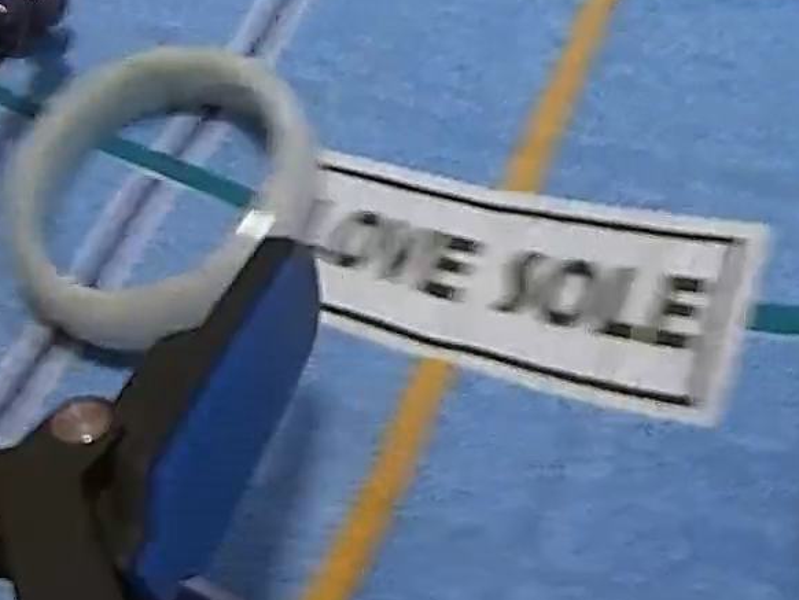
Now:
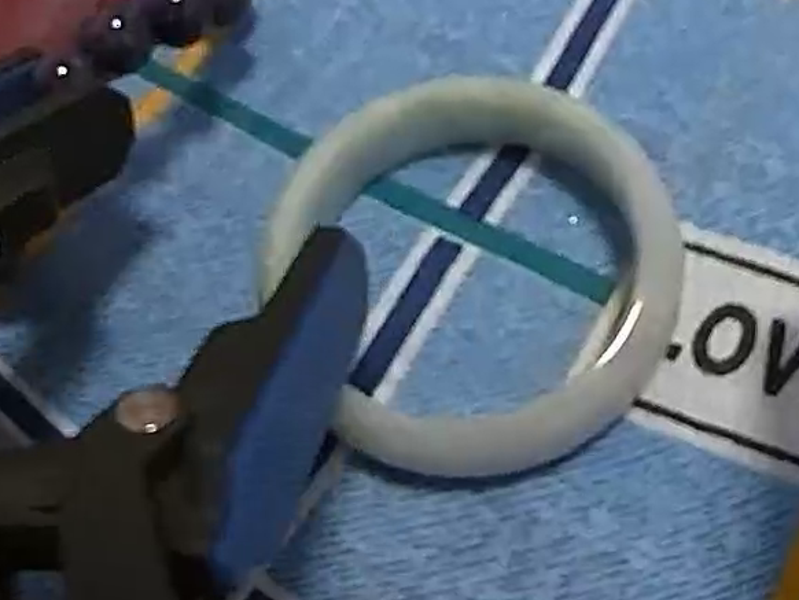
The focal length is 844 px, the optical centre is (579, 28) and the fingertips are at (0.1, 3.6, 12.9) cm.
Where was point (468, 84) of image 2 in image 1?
[166, 54]
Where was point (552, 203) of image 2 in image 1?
[234, 145]
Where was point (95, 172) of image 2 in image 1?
out of view
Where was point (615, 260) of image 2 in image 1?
[266, 180]
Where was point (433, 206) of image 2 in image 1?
[145, 153]
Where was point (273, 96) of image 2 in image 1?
[34, 84]
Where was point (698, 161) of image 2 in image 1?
[346, 101]
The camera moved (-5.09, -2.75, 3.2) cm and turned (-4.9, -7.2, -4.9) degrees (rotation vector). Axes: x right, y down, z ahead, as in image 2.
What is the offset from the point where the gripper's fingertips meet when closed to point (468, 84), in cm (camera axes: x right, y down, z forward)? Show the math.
In image 1: (166, 54)
Lens distortion: too large to triangulate
Estimated depth ≈ 15.9 cm
Right of the camera = (x − centre x) × depth ÷ focal length = (468 − 579) × 15.9 ÷ 844 = -2.1 cm
Down from the camera = (y − centre y) × depth ÷ focal length = (84 − 28) × 15.9 ÷ 844 = 1.1 cm
From the fingertips = (right, down, depth) − fingertips = (-2.1, 1.1, 15.9) − (0.1, 3.6, 12.9) = (-2.2, -2.5, 3.0) cm
If I closed now, would that point be between the fingertips? no
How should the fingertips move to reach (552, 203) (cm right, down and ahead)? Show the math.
In image 1: (234, 145)
Lens distortion: too large to triangulate
Estimated depth ≈ 15.1 cm
Right of the camera = (x − centre x) × depth ÷ focal length = (552 − 579) × 15.1 ÷ 844 = -0.5 cm
Down from the camera = (y − centre y) × depth ÷ focal length = (203 − 28) × 15.1 ÷ 844 = 3.1 cm
From the fingertips = (right, down, depth) − fingertips = (-0.5, 3.1, 15.1) − (0.1, 3.6, 12.9) = (-0.6, -0.5, 2.2) cm
If I closed now, would that point be between the fingertips? no
